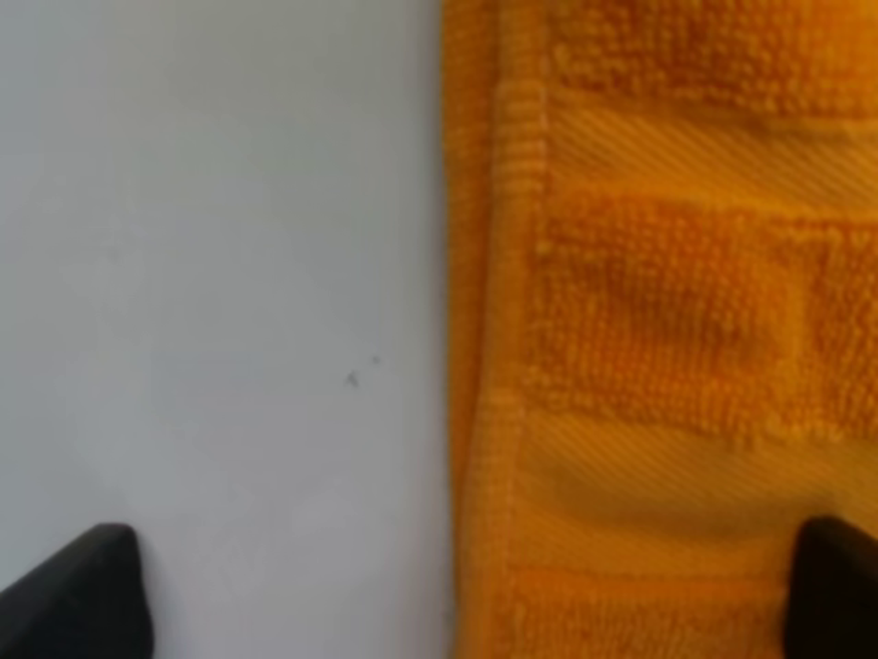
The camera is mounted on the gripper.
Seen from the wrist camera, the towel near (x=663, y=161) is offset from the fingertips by 2 centimetres right.
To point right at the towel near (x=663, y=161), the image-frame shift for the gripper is up.
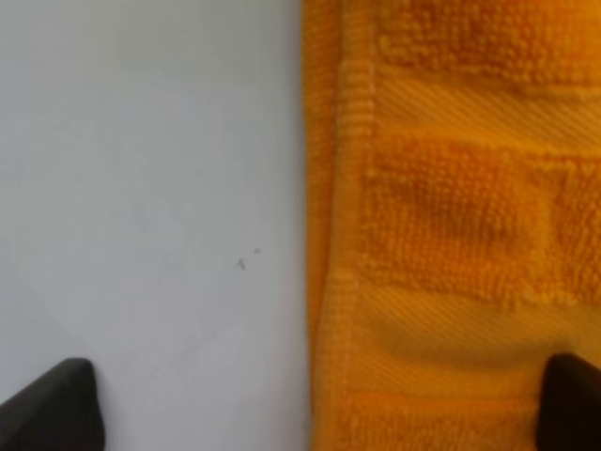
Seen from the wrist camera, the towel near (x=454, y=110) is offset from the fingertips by 2 centimetres right.
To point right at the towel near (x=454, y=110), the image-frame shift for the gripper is up.
